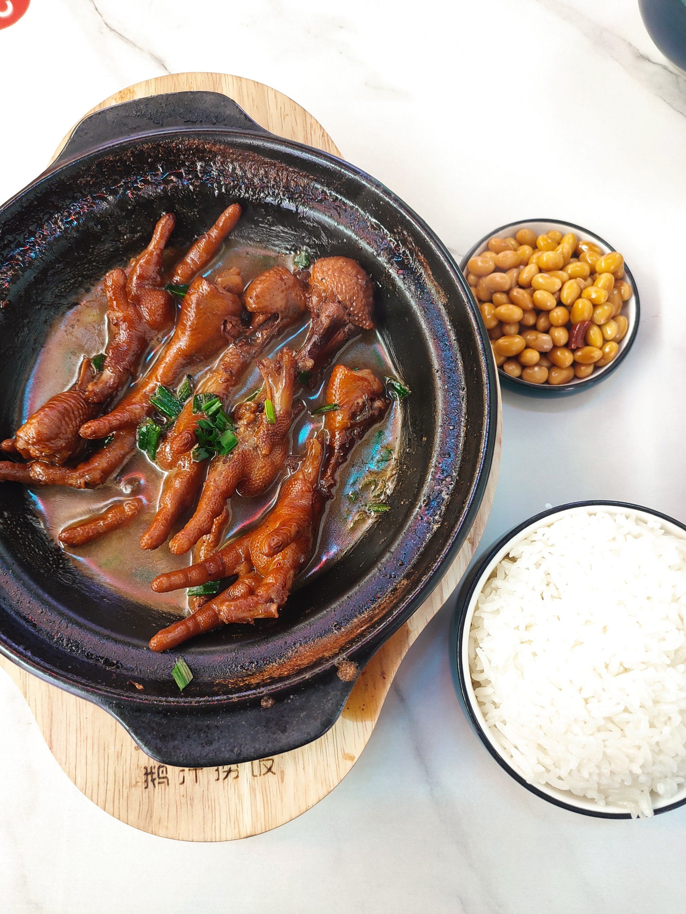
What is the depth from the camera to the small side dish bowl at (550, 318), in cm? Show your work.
Edges: (474, 298), (639, 298)
Physical size parallel to the image plane: about 8.2 cm
Apparent size = 639 - 474 = 165 px
Focal length: about 660 px
Distance from the camera = focal length * physical size / apparent size = 660 * 8.2 / 165 = 32.8 cm
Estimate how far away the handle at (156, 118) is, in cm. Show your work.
Edges: (53, 165), (266, 131)
Physical size parallel to the image plane: about 9.6 cm
Apparent size = sqrt((266 - 53)^2 + (165 - 131)^2) = 216 px
Distance from the camera = focal length * physical size / apparent size = 660 * 9.6 / 216 = 29.3 cm
